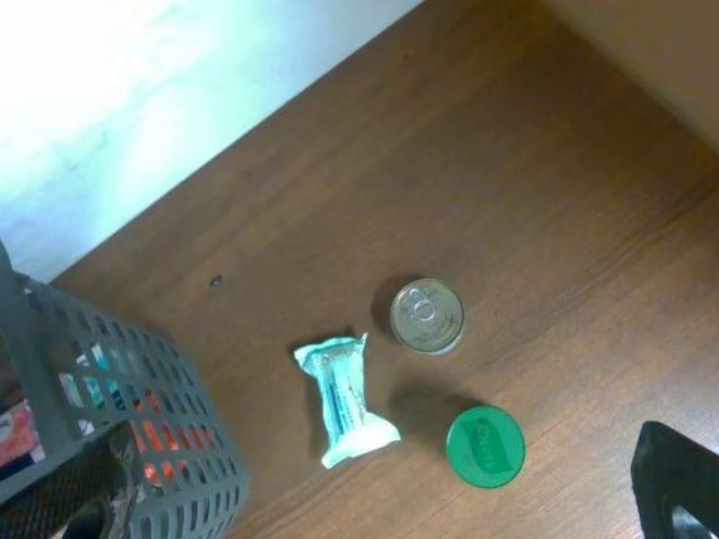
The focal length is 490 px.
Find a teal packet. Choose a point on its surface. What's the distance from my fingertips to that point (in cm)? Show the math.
Where the fingertips would meet: at (388, 446), depth: about 9.5 cm
Teal packet: at (361, 433), depth: about 45.6 cm
Forward = object depth - fingertip depth = 45.6 - 9.5 = 36.1 cm
Right of the fingertips: about -2.6 cm
Down from the fingertips: about 12.1 cm
Total distance = sqrt(forward^2 + right^2 + down^2) = sqrt(36.1^2 + (-2.6)^2 + 12.1^2) = 38.2 cm
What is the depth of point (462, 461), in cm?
40.3
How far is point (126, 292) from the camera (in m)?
0.60
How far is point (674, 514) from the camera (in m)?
0.08
